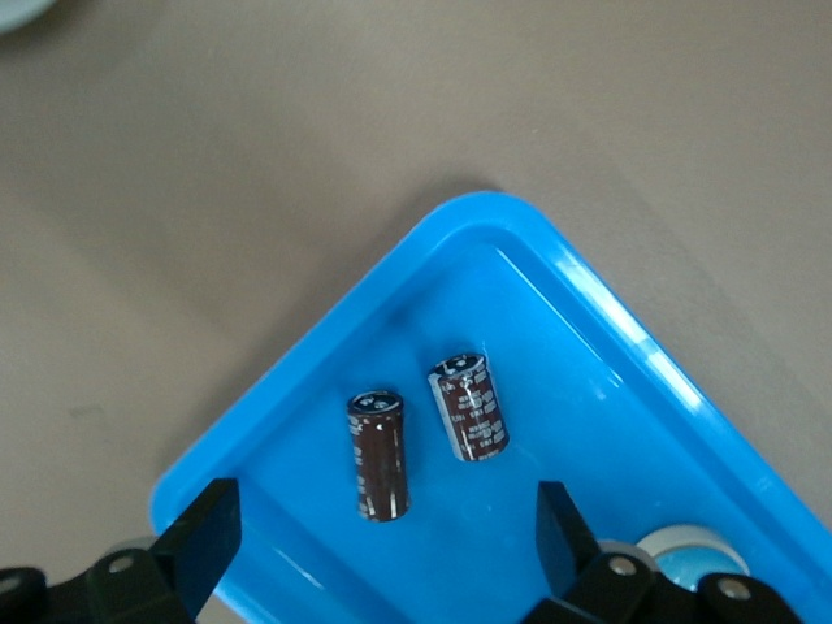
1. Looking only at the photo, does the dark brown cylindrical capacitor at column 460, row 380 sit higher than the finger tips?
yes
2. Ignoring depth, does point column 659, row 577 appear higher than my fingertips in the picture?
no
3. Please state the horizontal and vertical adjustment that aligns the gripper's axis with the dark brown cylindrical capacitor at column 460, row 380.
right by 2.9 cm, up by 2.7 cm
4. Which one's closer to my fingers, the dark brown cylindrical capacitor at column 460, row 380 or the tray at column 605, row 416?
the dark brown cylindrical capacitor
